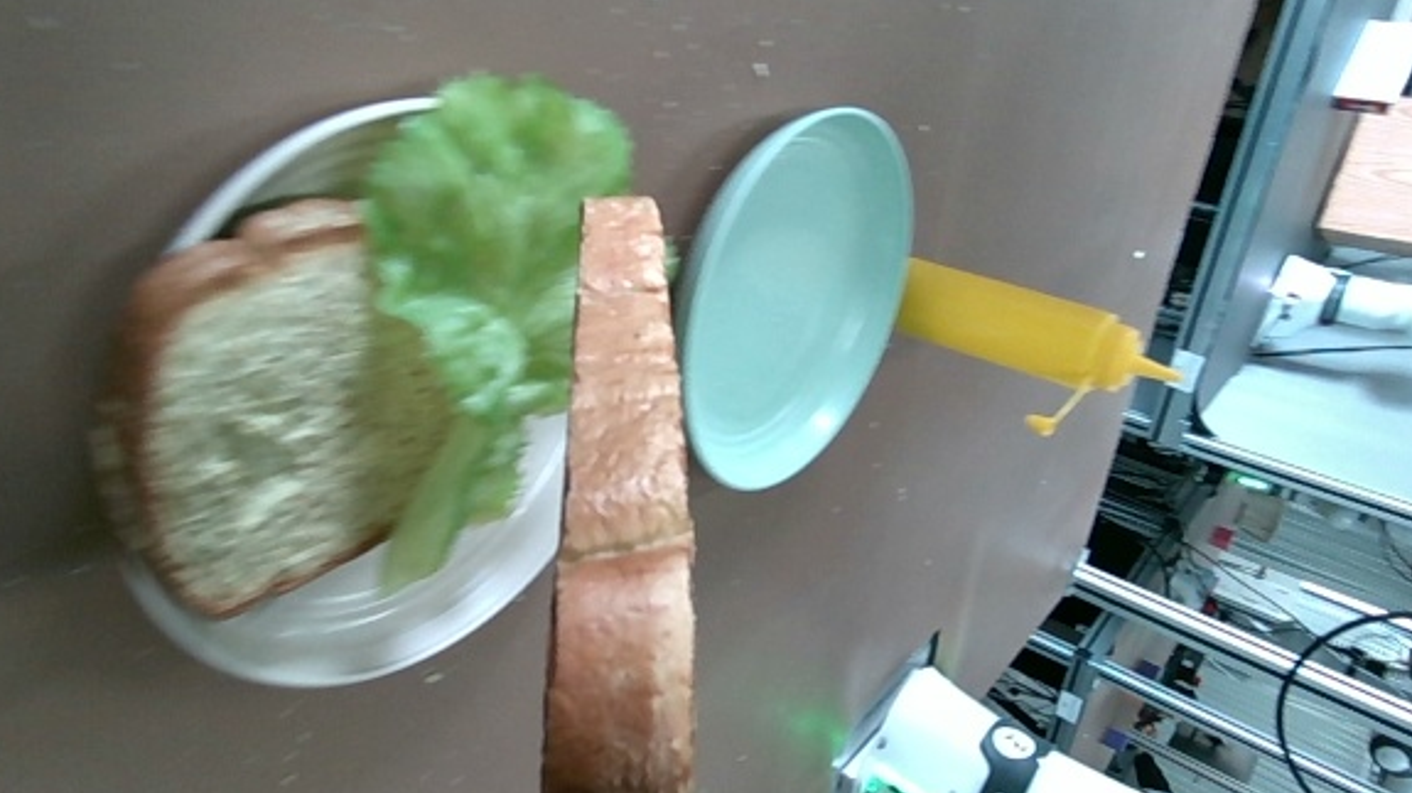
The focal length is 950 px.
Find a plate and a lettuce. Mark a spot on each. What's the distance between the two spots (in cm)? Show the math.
Plate: pixel (305, 632), depth ≈ 32.1 cm
Lettuce: pixel (477, 254), depth ≈ 28.7 cm
Difference in the image plane ≈ 13.8 cm
Depth difference = 32.1 - 28.7 = 3.4 cm
Total distance = sqrt(difference in the image plane^2 + depth difference^2) = sqrt(13.8^2 + 3.4^2) = 14.2 cm
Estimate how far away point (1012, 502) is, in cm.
108.2
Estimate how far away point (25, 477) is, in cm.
25.1
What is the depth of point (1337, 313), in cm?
246.5
